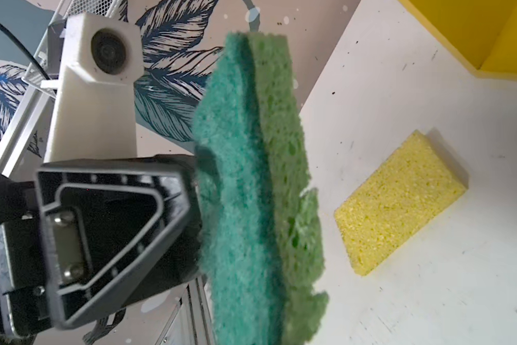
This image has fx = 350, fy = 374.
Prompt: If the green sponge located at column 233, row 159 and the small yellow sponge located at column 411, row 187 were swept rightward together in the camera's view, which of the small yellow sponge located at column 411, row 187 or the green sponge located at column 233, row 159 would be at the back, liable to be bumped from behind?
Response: the green sponge

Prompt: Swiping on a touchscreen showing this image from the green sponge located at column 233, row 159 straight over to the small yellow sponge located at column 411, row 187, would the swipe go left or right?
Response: right

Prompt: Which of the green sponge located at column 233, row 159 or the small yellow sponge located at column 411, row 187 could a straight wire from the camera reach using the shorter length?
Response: the green sponge

